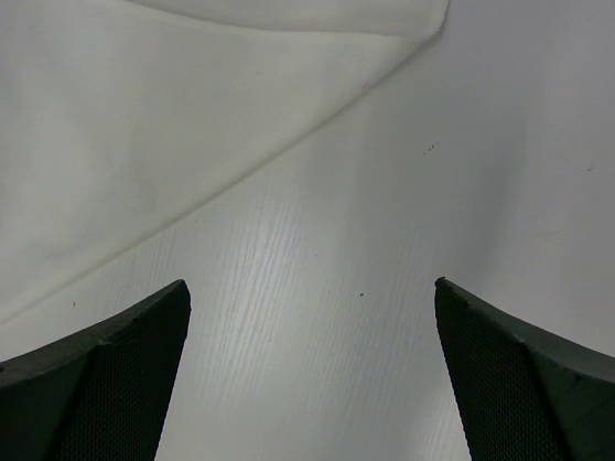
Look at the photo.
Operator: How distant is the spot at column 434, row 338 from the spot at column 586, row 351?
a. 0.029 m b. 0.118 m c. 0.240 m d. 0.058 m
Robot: c
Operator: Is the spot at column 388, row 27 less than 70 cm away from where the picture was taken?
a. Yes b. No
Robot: a
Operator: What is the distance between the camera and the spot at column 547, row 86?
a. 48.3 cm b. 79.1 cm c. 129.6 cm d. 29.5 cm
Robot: d
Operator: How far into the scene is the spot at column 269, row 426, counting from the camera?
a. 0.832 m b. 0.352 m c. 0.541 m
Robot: b
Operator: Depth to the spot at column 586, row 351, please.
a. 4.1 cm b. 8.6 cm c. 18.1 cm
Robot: b
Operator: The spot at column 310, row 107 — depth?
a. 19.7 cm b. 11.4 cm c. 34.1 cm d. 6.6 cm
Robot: c
